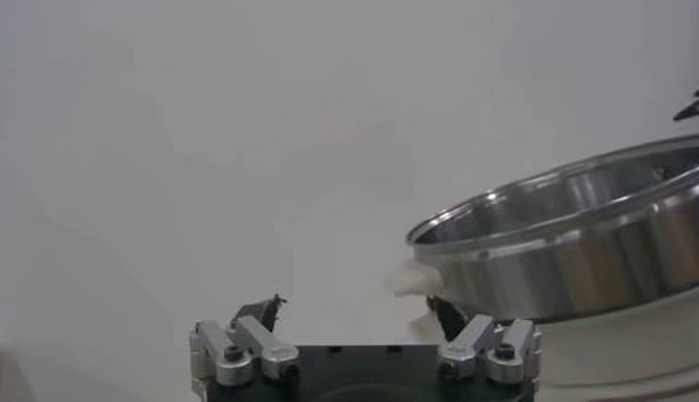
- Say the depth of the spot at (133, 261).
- 61.9 centimeters.
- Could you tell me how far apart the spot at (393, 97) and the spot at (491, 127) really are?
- 18.8 centimeters.
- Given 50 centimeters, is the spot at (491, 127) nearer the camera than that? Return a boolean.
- False
